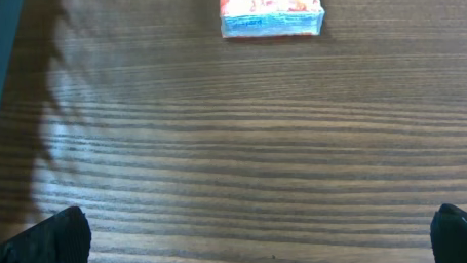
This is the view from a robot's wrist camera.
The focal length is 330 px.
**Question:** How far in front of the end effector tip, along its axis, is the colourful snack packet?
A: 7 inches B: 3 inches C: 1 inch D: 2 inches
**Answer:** A: 7 inches

